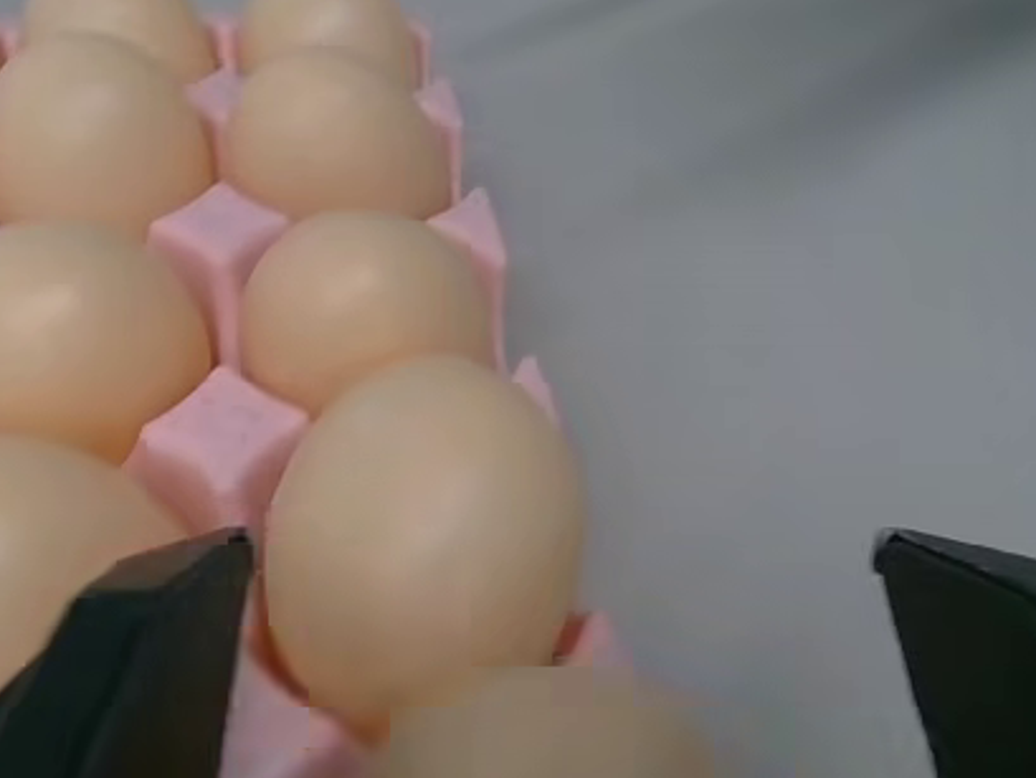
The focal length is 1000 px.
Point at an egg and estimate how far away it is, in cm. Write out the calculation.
Pixel: (424, 541)
Edges: (268, 598), (576, 469)
Span in pixels = sqrt((576 - 268)**2 + (598 - 469)**2) = 334 px
True span ~ 3.9 cm
Distance = focal length * true span / span in pixels = 1000 * 3.9 / 334 = 11.7 cm
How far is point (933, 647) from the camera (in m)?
0.096
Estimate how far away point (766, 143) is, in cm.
23.6
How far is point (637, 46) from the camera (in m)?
0.265
